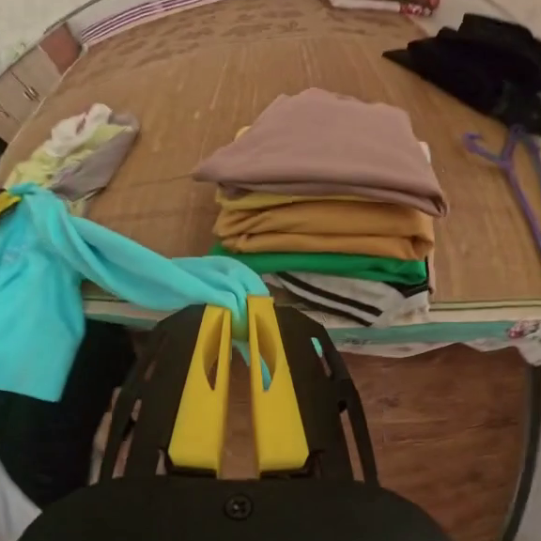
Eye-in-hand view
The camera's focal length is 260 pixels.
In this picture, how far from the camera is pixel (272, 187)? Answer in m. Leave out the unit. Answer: 0.315
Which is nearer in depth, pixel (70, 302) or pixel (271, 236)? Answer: pixel (271, 236)
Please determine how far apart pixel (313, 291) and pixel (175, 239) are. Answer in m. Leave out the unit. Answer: 0.308
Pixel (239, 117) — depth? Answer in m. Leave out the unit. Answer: 0.674
